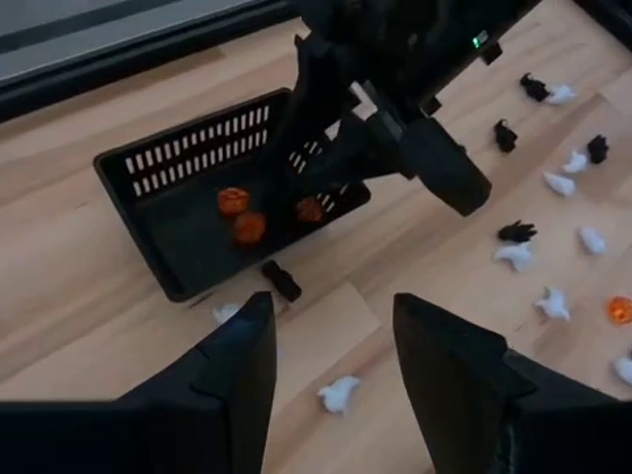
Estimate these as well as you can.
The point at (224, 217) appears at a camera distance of 13.0 inches.
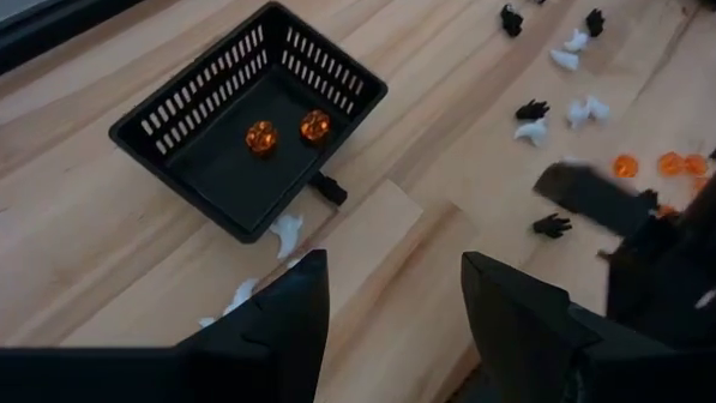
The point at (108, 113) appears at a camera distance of 11.7 inches.
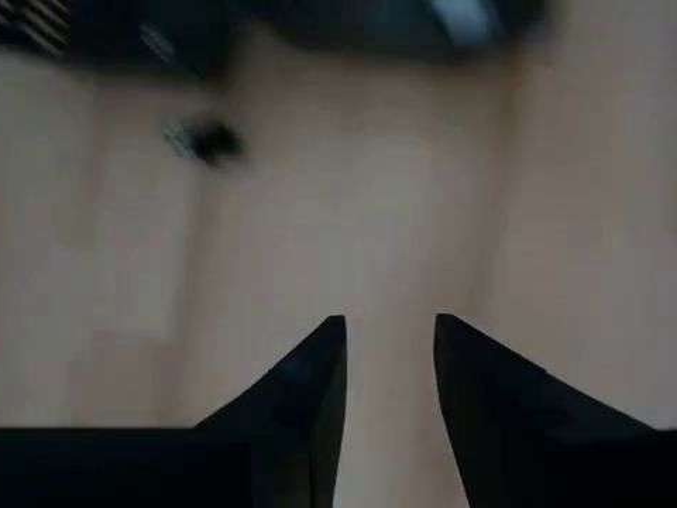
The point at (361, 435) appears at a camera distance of 7.9 inches.
